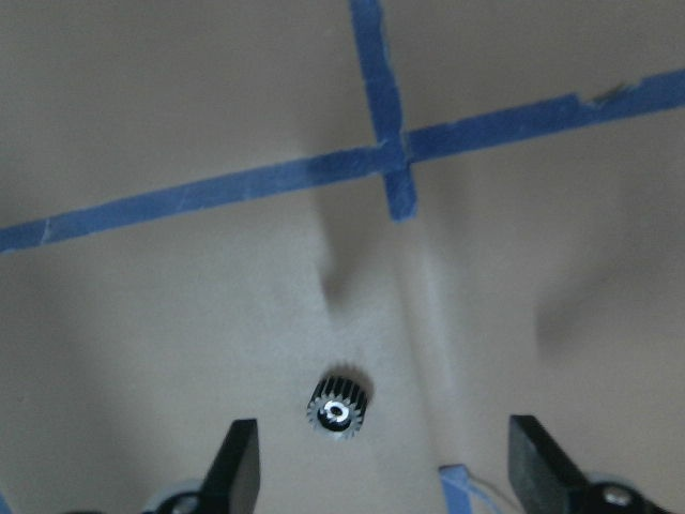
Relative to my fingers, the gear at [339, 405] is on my left.
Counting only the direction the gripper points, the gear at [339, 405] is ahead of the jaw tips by three centimetres.
